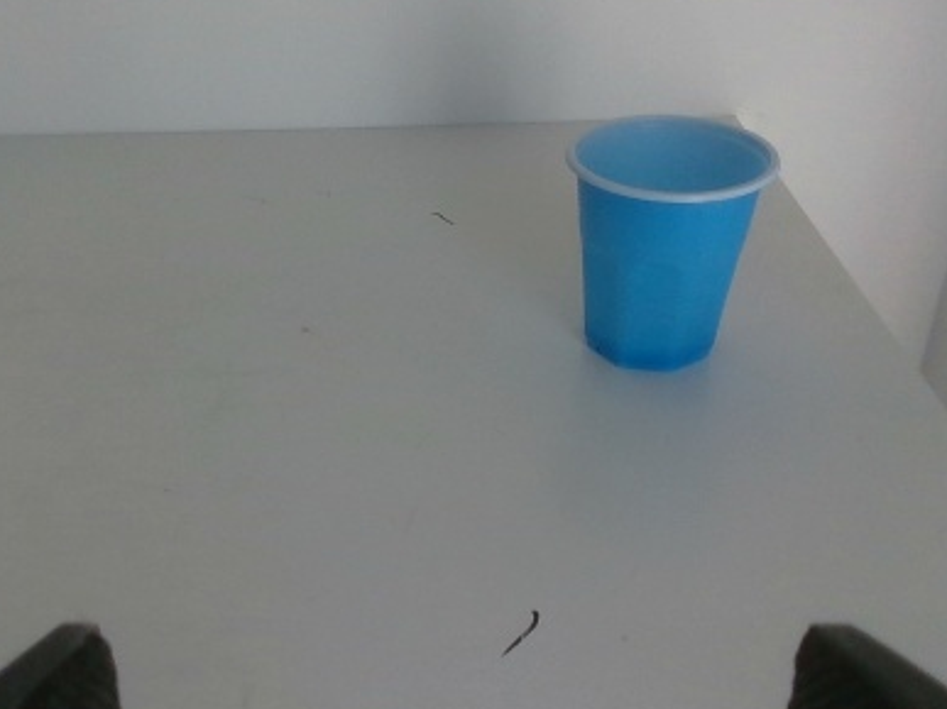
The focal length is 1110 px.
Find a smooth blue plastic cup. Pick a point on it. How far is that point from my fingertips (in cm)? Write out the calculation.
Where the fingertips would meet: at (460, 696), depth ≈ 11.9 cm
Smooth blue plastic cup: at (669, 238), depth ≈ 37.9 cm
Ahead = object depth − fingertip depth = 37.9 − 11.9 = 26.0 cm
Right of the fingertips ≈ 8.6 cm
Down from the fingertips ≈ -8.7 cm
Straight-line distance = √(ahead² + right² + down²) = √(26.0² + 8.6² + (-8.7)²) = 28.7 cm
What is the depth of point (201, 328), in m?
0.458
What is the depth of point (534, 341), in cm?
44.6
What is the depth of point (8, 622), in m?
0.322
